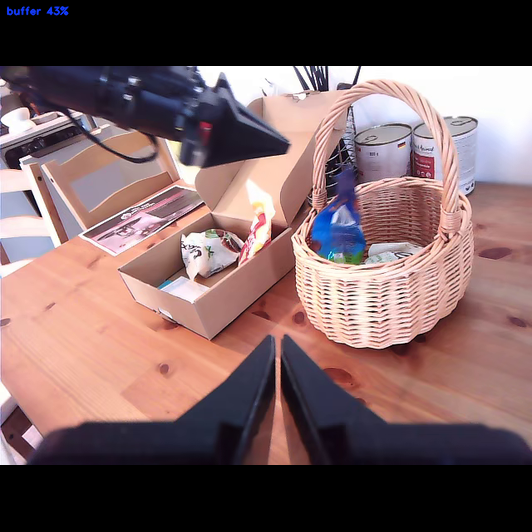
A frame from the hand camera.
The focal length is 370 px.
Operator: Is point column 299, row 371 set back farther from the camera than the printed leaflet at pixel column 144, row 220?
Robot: no
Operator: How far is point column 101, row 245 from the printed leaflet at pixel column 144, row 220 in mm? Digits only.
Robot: 120
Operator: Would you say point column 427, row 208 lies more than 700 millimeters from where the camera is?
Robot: no
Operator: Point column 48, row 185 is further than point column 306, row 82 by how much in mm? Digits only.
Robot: 381
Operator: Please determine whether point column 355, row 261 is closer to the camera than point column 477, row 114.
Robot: yes
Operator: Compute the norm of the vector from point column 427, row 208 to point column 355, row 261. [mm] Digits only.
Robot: 140
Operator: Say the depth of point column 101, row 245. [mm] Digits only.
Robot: 866
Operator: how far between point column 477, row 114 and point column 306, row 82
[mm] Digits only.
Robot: 320
